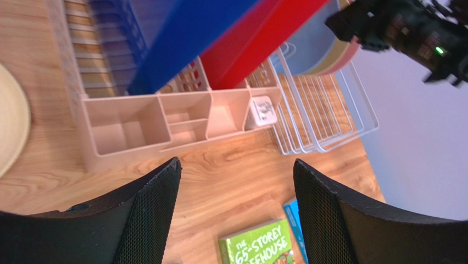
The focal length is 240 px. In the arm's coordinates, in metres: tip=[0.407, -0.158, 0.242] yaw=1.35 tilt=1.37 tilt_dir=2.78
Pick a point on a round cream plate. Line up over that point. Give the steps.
Round cream plate: pixel (15, 115)
Going straight down, the gripper lands at: (140, 207)
Gap right in the image: about -0.160 m
Gap up in the image: about 0.085 m
Image right, in the arm's axes = (cos(yaw), sin(yaw)) = (cos(1.35), sin(1.35)) = (0.219, 0.976)
Image up, in the arm's axes = (-sin(yaw), cos(yaw)) = (-0.976, 0.219)
Move = gap right * image right + gap up * image up = -0.160 * (0.219, 0.976) + 0.085 * (-0.976, 0.219) = (-0.118, -0.138) m
Goal = tip + move = (0.407, -0.158) + (-0.118, -0.138) = (0.289, -0.296) m
Distance to move = sqrt((-0.118)^2 + (-0.138)^2) = 0.182 m
Lined up before the move (within 0.02 m)? 0.182 >= 0.02, so no
